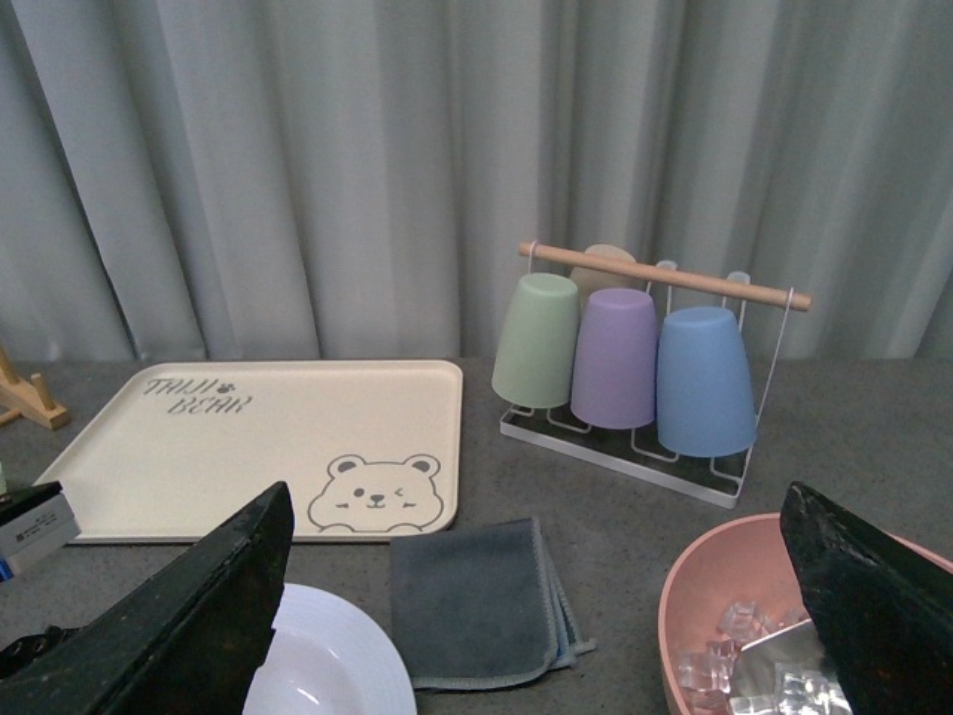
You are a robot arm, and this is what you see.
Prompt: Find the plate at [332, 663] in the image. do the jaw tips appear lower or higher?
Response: higher

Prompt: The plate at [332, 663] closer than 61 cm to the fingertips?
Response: yes

